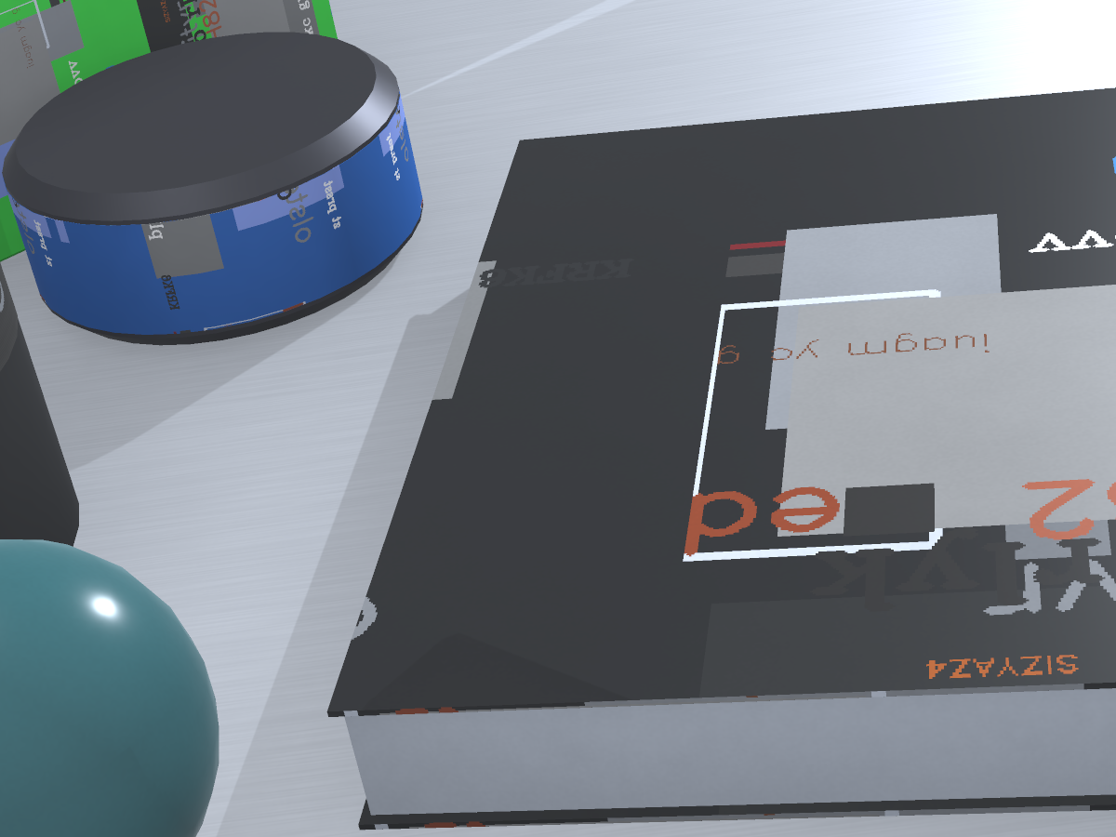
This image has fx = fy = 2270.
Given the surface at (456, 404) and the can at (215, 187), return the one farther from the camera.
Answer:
The can at (215, 187) is farther.
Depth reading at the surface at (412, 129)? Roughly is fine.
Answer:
Estimated at 54 centimetres.
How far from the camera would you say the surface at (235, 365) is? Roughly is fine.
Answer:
Roughly 45 centimetres from the viewpoint.
